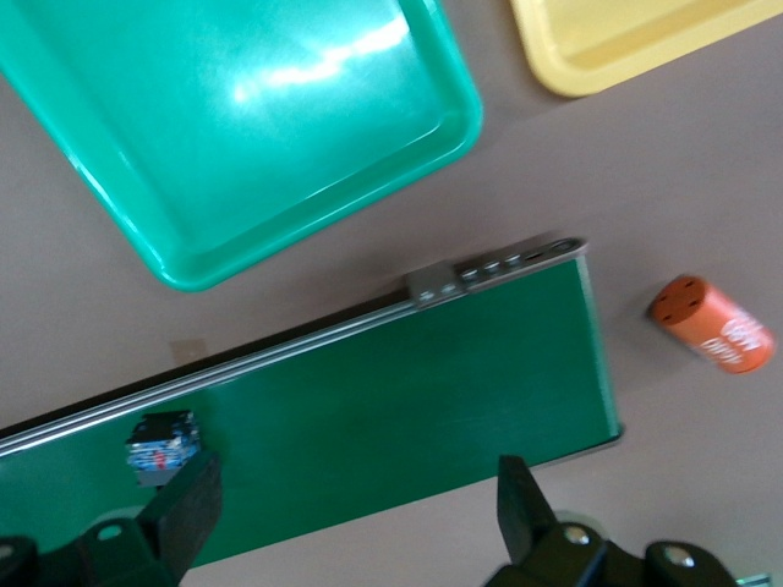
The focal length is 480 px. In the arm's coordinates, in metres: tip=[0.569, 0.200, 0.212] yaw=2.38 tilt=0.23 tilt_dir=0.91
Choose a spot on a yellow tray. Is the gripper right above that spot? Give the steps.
Yellow tray: pixel (585, 45)
Where the gripper would land: (370, 277)
Offset right in the image ≈ 0.145 m
Offset up in the image ≈ 0.161 m
Image right, in the arm's axes = (cos(yaw), sin(yaw)) = (cos(2.38), sin(2.38)) = (-0.724, 0.690)
Image up, in the arm's axes = (-sin(yaw), cos(yaw)) = (-0.690, -0.724)
Move = offset right × image right + offset up × image up = 0.145 × (-0.724, 0.690) + 0.161 × (-0.690, -0.724) = (-0.216, -0.017) m
New position = tip + move = (0.569, 0.200) + (-0.216, -0.017) = (0.353, 0.183) m
Distance to move = √((-0.216)² + (-0.017)²) = 0.217 m
Lined up (within 0.02 m)? 0.217 ≥ 0.02, so no
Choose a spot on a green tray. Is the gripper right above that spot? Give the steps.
Green tray: pixel (229, 127)
Where the gripper would land: (370, 277)
Offset right in the image ≈ -0.094 m
Offset up in the image ≈ 0.111 m
Image right, in the arm's axes = (cos(yaw), sin(yaw)) = (cos(2.38), sin(2.38)) = (-0.724, 0.690)
Image up, in the arm's axes = (-sin(yaw), cos(yaw)) = (-0.690, -0.724)
Move = offset right × image right + offset up × image up = -0.094 × (-0.724, 0.690) + 0.111 × (-0.690, -0.724) = (-0.009, -0.145) m
New position = tip + move = (0.569, 0.200) + (-0.009, -0.145) = (0.560, 0.055) m
Distance to move = √((-0.009)² + (-0.145)²) = 0.145 m
Lined up (within 0.02 m)? 0.145 ≥ 0.02, so no
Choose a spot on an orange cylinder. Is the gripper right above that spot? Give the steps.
Orange cylinder: pixel (691, 308)
Where the gripper would land: (370, 277)
Offset right in the image ≈ 0.241 m
Offset up in the image ≈ -0.019 m
Image right, in the arm's axes = (cos(yaw), sin(yaw)) = (cos(2.38), sin(2.38)) = (-0.724, 0.690)
Image up, in the arm's axes = (-sin(yaw), cos(yaw)) = (-0.690, -0.724)
Move = offset right × image right + offset up × image up = 0.241 × (-0.724, 0.690) + (-0.019) × (-0.690, -0.724) = (-0.161, 0.180) m
New position = tip + move = (0.569, 0.200) + (-0.161, 0.180) = (0.408, 0.380) m
Distance to move = √((-0.161)² + 0.180²) = 0.241 m
Lined up (within 0.02 m)? 0.241 ≥ 0.02, so no
